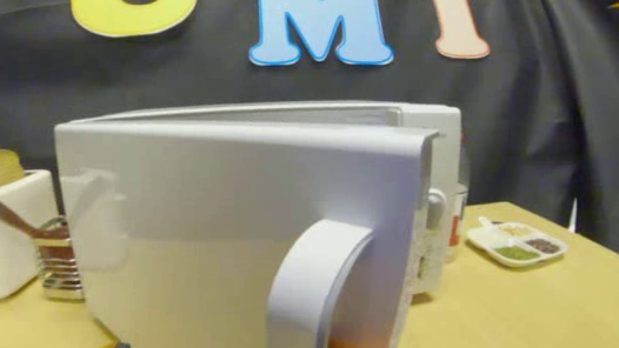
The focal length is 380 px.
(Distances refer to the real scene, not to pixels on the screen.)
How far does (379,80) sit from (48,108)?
78.4 cm

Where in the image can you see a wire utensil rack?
(60, 261)

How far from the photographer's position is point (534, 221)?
752 mm

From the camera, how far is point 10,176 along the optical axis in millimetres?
454

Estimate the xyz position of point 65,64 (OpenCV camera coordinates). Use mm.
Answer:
(-521, -286, 667)

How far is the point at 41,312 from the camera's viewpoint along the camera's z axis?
37.7 centimetres

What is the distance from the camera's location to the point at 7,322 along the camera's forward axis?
1.086ft

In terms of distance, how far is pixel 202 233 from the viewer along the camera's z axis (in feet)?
0.604

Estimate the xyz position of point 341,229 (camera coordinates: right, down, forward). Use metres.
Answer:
(0.012, 0.023, 0.135)

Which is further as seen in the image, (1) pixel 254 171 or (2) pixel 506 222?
(2) pixel 506 222

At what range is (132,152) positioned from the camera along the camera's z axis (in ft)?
0.688

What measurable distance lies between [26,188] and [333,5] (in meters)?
0.821

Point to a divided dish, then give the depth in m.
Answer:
[516,243], 0.636 m

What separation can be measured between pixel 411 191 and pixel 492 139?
1.002 meters

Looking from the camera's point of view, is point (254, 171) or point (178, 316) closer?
point (254, 171)

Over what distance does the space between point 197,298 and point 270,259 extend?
0.236 ft

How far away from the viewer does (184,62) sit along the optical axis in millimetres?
770

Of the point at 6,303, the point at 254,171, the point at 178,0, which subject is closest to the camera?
the point at 254,171

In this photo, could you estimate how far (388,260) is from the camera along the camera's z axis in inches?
5.11
